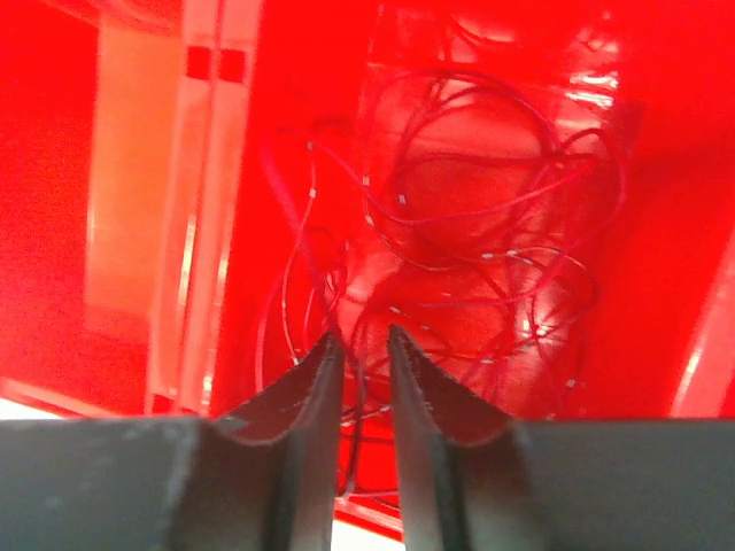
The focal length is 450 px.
Q1. I need to know which is nearer the camera, the surface at (222, 24) or the red tray @ (139, 230).
A1. the surface at (222, 24)

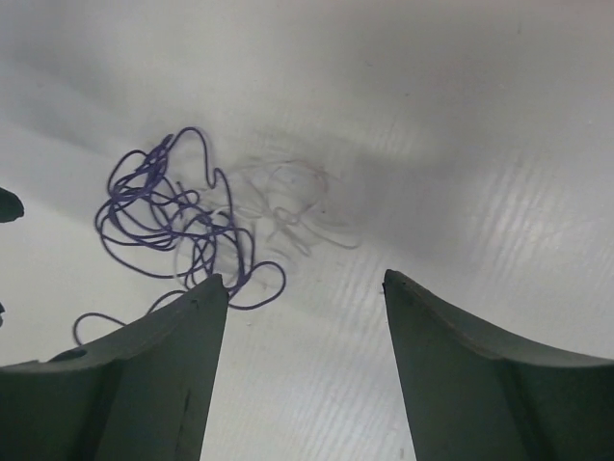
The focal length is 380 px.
Q2. I need to know which is nearer the camera, the surface at (117, 142) or the surface at (472, 256).
A2. the surface at (472, 256)

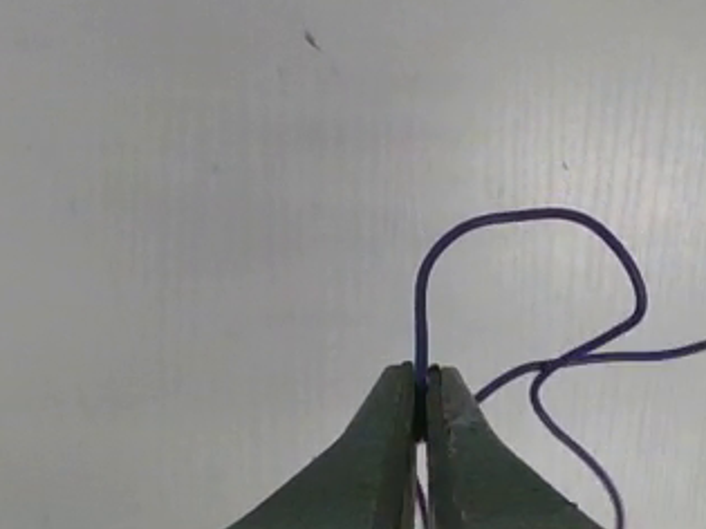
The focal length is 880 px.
Q3. I need to know which is nearer the camera, the surface at (532, 153) or the surface at (348, 465).
A3. the surface at (348, 465)

